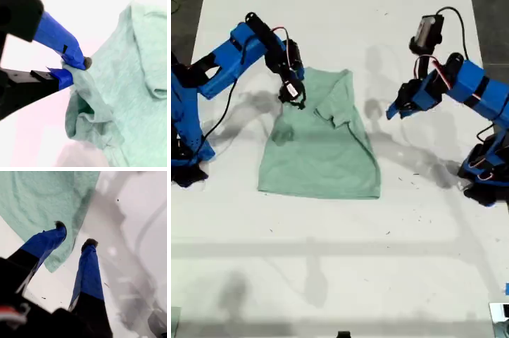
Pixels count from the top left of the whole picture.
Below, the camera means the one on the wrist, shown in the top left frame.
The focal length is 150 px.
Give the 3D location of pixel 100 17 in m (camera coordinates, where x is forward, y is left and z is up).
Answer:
(0.201, -0.023, 0.098)

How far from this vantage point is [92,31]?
205 millimetres

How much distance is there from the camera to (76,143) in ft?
0.576

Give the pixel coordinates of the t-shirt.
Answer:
(146, 104)

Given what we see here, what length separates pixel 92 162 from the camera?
0.509ft

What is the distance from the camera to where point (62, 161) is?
18.3 centimetres

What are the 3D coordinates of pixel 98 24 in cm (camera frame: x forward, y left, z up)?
(20.1, -2.0, 8.7)

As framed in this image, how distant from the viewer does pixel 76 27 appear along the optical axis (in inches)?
9.14

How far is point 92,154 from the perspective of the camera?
15.8 centimetres

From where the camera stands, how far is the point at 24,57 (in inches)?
12.82

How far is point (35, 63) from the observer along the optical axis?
0.291 metres
